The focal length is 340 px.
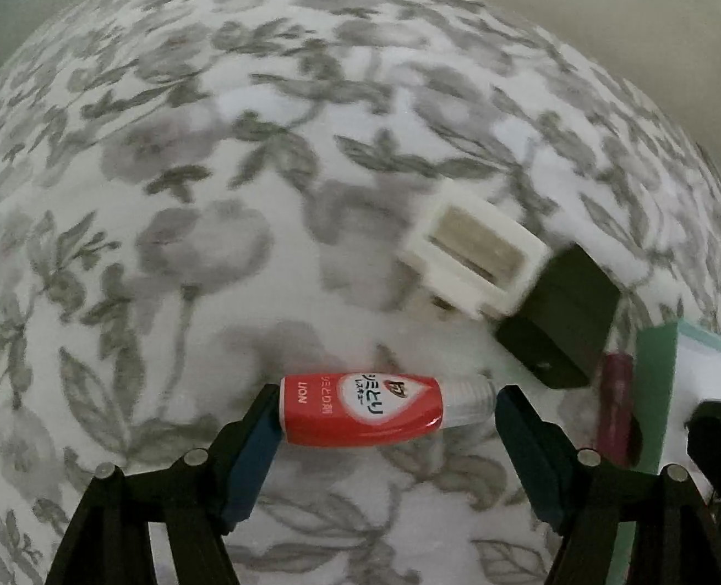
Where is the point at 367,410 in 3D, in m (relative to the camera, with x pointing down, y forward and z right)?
(0.037, 0.102, 0.002)

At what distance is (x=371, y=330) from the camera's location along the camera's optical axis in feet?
0.439

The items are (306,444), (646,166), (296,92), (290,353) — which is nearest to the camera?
(306,444)

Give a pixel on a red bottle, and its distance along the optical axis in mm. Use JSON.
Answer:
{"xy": [360, 408], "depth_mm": 102}

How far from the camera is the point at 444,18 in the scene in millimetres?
205

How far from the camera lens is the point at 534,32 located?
0.219 m

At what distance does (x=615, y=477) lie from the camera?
0.059 meters

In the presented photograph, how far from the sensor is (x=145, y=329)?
125mm

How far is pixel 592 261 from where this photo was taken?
0.123 meters

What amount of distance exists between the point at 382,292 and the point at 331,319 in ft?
0.078

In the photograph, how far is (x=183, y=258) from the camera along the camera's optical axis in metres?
0.135

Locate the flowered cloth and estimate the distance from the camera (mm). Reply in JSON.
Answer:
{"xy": [169, 198], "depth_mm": 142}

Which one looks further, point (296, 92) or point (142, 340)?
point (296, 92)

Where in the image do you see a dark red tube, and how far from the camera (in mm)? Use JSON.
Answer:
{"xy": [616, 408], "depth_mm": 125}

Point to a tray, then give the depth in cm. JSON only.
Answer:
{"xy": [656, 392], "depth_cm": 11.5}

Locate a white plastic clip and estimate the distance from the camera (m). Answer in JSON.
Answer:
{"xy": [470, 253], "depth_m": 0.121}

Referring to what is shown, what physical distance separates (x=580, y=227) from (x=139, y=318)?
22.4cm

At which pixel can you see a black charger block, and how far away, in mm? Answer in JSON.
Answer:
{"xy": [558, 322], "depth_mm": 111}

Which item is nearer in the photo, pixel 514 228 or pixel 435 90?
pixel 514 228

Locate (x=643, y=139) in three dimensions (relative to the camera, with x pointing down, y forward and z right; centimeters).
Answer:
(-13.8, 19.5, 24.3)

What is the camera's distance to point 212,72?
0.552ft

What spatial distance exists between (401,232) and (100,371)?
15.3cm
